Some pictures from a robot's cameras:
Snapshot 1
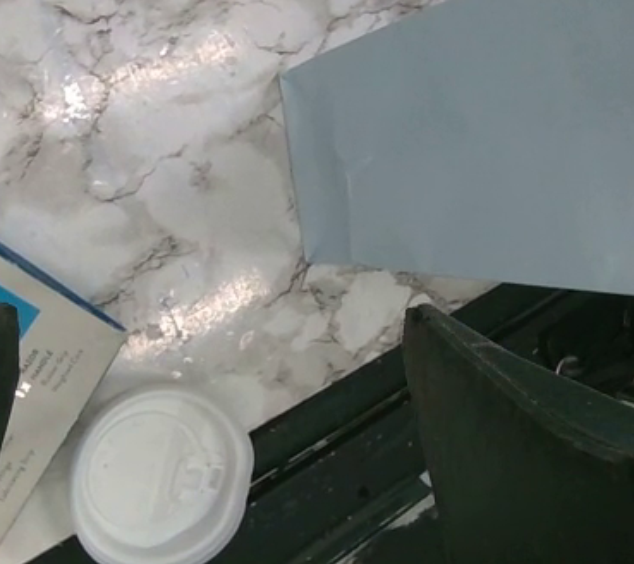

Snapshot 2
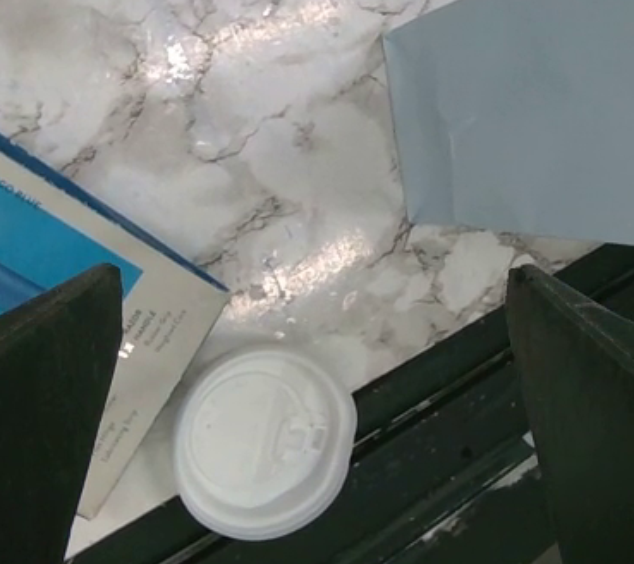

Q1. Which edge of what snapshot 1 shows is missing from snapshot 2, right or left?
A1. right

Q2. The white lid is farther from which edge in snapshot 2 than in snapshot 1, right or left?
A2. left

